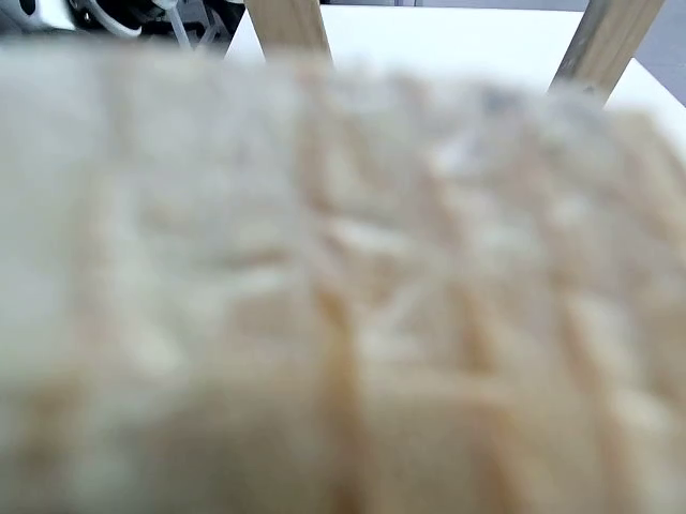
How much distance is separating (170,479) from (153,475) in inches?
0.43

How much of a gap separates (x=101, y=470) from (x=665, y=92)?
0.720 metres

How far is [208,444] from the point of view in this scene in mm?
108

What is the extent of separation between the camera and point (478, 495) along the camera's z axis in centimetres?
8.9

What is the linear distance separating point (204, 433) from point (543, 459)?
4.23 inches

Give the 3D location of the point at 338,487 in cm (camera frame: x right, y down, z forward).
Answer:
(-0.5, 5.9, 8.9)

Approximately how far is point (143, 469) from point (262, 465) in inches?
1.44

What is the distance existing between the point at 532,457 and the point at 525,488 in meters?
0.012

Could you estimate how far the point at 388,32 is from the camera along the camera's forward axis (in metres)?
0.575

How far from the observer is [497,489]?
87 millimetres

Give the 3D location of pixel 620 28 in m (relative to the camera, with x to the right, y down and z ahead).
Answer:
(0.151, -0.141, 0.182)

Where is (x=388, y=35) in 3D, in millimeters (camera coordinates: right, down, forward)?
(55, -412, 567)

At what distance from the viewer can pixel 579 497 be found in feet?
0.275

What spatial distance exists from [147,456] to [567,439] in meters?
0.134

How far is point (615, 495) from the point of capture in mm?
84

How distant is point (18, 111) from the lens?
0.119m

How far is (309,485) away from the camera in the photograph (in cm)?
8.6

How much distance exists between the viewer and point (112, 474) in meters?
0.099
